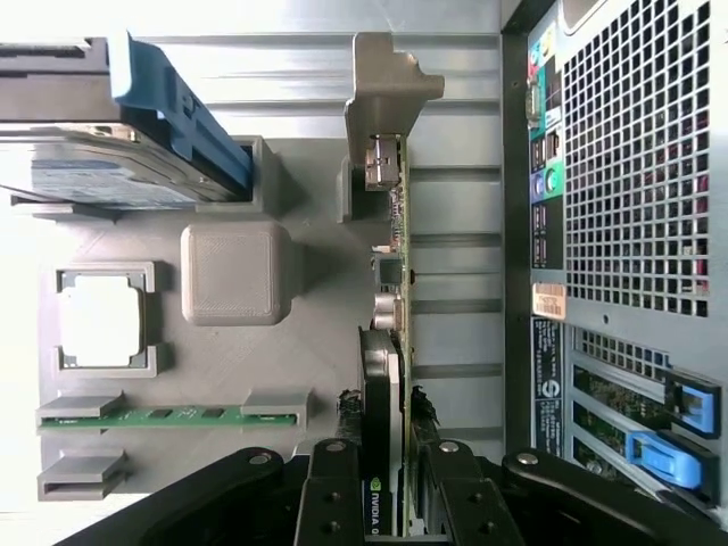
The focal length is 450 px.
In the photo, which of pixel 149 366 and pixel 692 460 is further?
pixel 149 366

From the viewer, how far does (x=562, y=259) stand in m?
0.22

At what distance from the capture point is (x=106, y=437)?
26.2cm

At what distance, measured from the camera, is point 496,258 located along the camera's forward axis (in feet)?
0.89

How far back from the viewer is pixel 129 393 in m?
0.26

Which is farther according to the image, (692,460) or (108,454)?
(108,454)

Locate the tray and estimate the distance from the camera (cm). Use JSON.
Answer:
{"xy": [317, 364], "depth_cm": 26.6}

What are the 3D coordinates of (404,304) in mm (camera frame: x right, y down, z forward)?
(13, 8, 145)

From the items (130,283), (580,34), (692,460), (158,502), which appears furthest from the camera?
(130,283)

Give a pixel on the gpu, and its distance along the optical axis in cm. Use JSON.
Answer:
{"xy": [395, 273], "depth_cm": 14.6}

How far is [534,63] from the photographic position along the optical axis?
0.24 m

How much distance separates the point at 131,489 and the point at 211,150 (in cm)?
21.5

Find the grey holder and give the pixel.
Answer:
(388,92)

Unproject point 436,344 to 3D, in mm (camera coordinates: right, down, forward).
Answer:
(45, 40, 273)

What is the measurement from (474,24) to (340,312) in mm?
191

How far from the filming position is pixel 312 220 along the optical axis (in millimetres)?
263

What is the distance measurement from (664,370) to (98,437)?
11.36 inches

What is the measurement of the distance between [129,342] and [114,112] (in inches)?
6.65

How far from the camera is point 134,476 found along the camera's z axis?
0.26 metres

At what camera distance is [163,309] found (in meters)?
0.26
